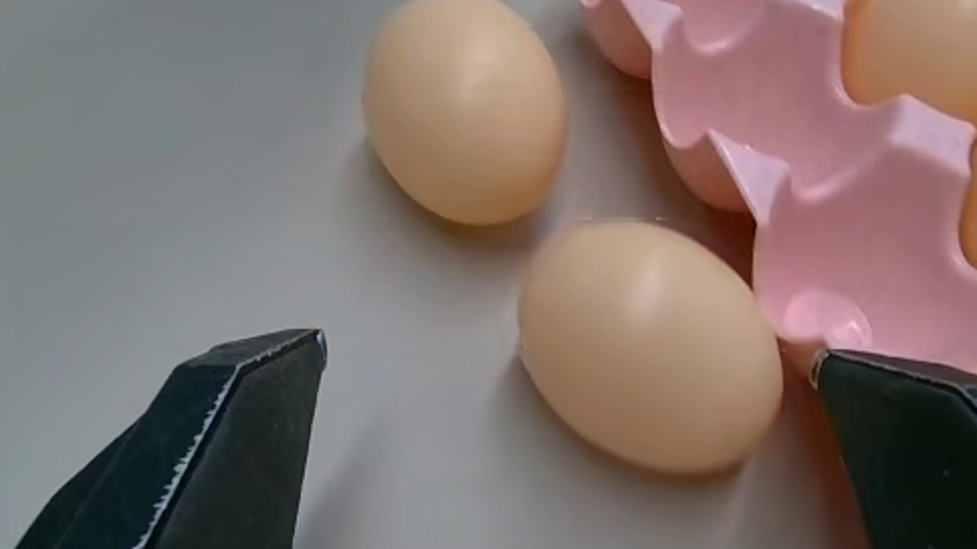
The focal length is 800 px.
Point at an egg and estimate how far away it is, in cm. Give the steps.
Location: (650, 348)
Endpoints: (530, 267), (768, 426)
Size in the image = sqrt((768 - 530)**2 + (426 - 267)**2) = 286 px
Actual size ~ 4.8 cm
Distance from the camera = focal length * actual size / size in the image = 800 * 4.8 / 286 = 13.4 cm
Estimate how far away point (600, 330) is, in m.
0.125
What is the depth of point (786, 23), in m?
0.175
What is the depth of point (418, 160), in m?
0.144
